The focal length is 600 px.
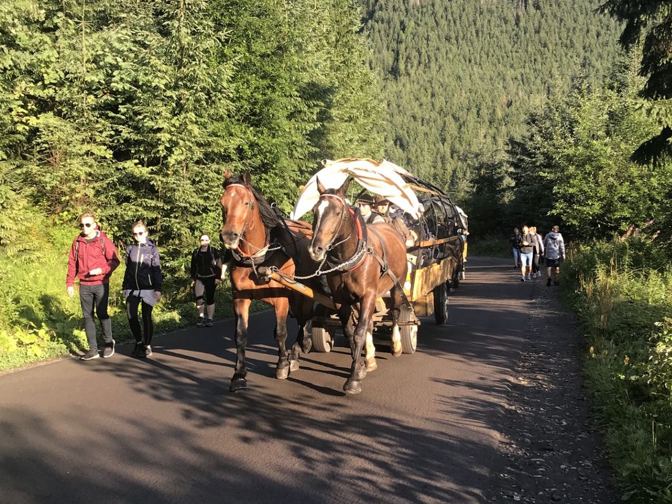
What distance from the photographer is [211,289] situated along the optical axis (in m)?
12.7

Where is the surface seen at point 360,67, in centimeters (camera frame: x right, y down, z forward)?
(162, -1218, 3937)

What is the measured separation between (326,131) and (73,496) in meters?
23.9

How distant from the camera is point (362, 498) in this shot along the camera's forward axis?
168 inches

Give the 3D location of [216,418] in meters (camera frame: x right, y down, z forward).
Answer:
(-1.22, 1.70, 6.14)

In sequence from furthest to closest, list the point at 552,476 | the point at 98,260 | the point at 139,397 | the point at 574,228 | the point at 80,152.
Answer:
the point at 574,228, the point at 80,152, the point at 98,260, the point at 139,397, the point at 552,476

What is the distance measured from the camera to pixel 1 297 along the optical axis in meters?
10.3

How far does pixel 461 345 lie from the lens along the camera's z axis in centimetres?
993

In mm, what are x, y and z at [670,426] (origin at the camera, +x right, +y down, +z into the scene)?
(2798, 1461, 4962)

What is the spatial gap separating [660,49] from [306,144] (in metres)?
12.6

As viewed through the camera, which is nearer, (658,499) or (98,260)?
(658,499)

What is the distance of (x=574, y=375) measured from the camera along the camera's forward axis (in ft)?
25.9

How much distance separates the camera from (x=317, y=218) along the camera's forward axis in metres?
6.53

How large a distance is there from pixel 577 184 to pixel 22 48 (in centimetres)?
1793

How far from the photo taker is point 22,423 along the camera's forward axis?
19.6ft

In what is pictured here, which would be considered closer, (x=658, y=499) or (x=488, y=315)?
(x=658, y=499)

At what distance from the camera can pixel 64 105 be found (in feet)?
59.0

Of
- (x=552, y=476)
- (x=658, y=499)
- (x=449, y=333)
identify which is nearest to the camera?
(x=658, y=499)

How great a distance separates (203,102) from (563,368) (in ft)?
39.4

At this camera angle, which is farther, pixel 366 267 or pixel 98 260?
pixel 98 260

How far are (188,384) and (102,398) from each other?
1.05 meters

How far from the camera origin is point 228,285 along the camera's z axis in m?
17.4

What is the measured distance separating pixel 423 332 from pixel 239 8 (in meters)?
13.8
